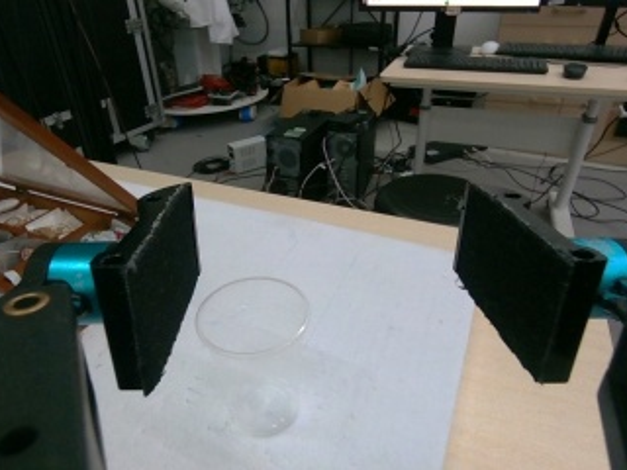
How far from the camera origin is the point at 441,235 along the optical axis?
531 millimetres

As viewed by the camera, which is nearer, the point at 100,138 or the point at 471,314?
the point at 471,314

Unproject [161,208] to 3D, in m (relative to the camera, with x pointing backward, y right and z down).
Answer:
(-0.091, -0.033, -0.006)

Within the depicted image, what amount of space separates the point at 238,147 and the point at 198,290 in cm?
188.5

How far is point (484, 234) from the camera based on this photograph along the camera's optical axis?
10.1 cm

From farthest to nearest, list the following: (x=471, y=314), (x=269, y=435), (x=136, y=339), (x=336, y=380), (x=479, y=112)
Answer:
1. (x=479, y=112)
2. (x=471, y=314)
3. (x=336, y=380)
4. (x=269, y=435)
5. (x=136, y=339)

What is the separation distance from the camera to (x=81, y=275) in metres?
0.079

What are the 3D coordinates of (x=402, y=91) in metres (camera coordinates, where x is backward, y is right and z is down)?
(-2.887, 0.595, -0.968)

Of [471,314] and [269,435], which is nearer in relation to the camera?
[269,435]

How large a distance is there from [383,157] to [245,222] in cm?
189.4

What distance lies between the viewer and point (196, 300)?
41.0 centimetres

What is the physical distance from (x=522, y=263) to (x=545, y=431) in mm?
277

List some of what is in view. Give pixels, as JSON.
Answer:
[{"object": "clear plastic cup", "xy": [257, 343]}]

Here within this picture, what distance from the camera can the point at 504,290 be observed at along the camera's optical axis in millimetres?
94

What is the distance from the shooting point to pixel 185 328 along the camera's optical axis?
381mm

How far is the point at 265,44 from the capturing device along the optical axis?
342.1 cm

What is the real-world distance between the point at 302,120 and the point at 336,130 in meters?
0.164

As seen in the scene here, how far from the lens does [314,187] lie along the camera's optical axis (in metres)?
1.899
